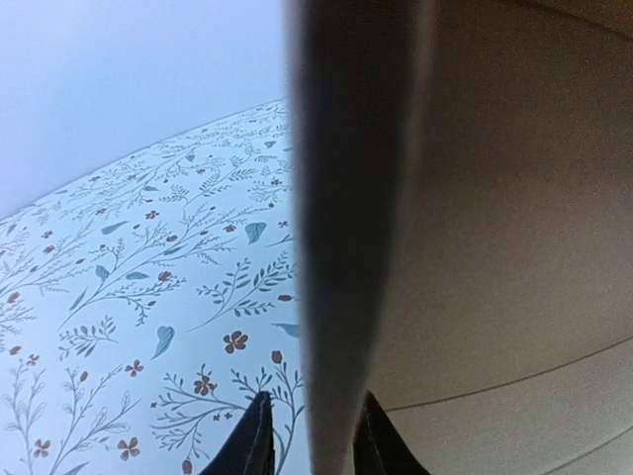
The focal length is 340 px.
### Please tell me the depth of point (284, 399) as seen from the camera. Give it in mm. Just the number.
167

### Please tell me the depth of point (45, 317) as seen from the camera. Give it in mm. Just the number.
210

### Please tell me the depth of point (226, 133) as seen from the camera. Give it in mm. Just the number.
545

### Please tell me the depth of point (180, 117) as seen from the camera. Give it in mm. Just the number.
559

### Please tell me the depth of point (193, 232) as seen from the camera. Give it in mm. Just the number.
303

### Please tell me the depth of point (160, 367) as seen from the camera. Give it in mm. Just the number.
182

